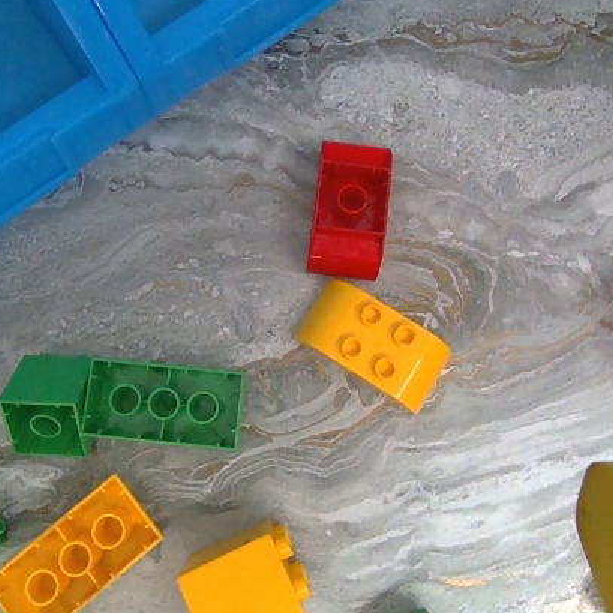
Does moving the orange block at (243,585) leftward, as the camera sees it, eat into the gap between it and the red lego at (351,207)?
No.
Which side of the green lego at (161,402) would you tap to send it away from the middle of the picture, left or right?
Right.
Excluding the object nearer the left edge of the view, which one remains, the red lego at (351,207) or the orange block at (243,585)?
The red lego.
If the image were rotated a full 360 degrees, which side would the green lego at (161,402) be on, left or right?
Left.
